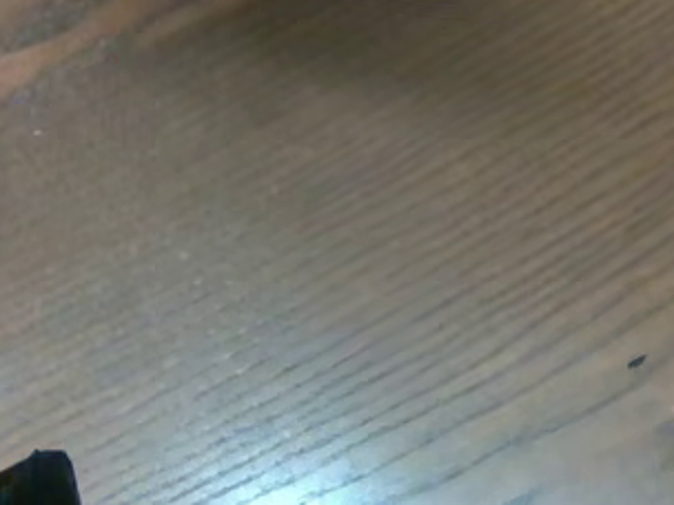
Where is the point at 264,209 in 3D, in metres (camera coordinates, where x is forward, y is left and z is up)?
(0.226, 0.021, 0.013)

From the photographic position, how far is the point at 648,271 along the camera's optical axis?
0.222 metres

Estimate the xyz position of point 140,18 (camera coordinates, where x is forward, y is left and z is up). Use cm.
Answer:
(22.3, 5.8, 7.0)

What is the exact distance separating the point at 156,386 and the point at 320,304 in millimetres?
57

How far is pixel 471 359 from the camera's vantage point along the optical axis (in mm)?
227

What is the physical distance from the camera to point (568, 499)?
22.9 cm

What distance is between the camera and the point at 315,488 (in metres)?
0.233

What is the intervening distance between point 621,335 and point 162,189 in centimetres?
15.2

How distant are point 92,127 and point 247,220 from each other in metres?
0.053

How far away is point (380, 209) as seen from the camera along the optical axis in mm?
224

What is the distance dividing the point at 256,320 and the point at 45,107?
0.292 feet

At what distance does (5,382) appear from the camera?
0.234 m

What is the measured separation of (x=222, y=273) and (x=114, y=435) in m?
0.061

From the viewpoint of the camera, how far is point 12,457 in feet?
0.774

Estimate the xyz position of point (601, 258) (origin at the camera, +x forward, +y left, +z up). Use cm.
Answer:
(22.2, -8.5, -0.2)

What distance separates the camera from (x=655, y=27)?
215 millimetres

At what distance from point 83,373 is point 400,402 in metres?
0.098

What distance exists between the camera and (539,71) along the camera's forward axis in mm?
218
